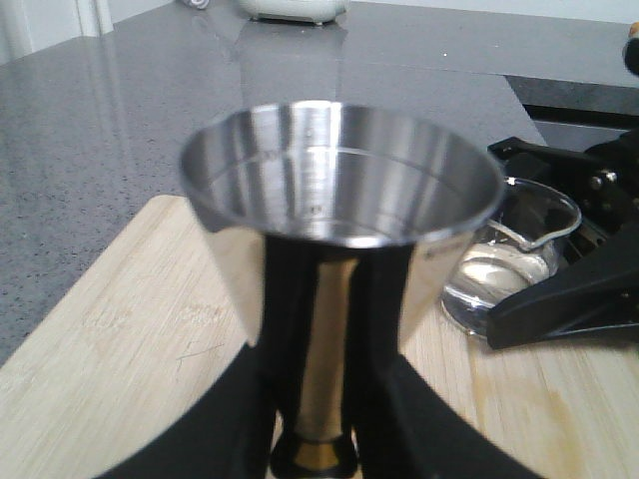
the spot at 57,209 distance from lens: 0.333 meters
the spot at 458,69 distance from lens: 0.714 meters
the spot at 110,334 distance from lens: 0.214 meters
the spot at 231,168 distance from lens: 0.086 meters
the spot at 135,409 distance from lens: 0.184 meters
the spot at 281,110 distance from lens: 0.089 meters
